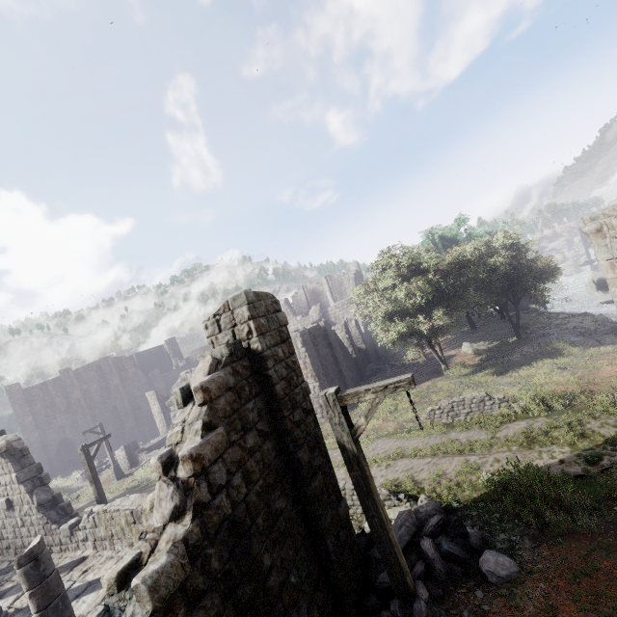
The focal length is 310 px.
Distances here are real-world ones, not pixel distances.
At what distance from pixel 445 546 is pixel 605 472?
427cm

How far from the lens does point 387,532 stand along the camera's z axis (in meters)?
4.97

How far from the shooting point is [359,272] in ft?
155

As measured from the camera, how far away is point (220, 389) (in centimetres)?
538

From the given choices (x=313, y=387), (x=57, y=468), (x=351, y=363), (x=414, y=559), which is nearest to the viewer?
(x=414, y=559)

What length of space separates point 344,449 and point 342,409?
662mm

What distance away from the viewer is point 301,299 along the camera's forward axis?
51.3 m

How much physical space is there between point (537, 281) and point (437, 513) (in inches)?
760

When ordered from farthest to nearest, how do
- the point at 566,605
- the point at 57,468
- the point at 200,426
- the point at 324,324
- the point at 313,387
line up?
1. the point at 57,468
2. the point at 324,324
3. the point at 313,387
4. the point at 566,605
5. the point at 200,426

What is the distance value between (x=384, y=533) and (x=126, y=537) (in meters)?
8.78

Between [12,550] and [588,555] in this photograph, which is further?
[12,550]

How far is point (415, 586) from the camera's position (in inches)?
203

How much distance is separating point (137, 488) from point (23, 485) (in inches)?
436

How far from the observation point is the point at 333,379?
73.7 ft

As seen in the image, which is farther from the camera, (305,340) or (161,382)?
(161,382)

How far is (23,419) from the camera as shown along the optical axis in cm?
3544

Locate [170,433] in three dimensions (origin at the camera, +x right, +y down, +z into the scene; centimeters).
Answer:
(-225, 203, 501)

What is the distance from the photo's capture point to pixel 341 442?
5074mm

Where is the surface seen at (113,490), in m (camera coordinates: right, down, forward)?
(-14.29, 13.30, 22.58)

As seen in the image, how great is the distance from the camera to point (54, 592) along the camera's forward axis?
668 centimetres

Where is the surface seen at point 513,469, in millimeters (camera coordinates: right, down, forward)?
(5665, 4466, 8531)

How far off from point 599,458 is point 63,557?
55.0 feet

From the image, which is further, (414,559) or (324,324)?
(324,324)
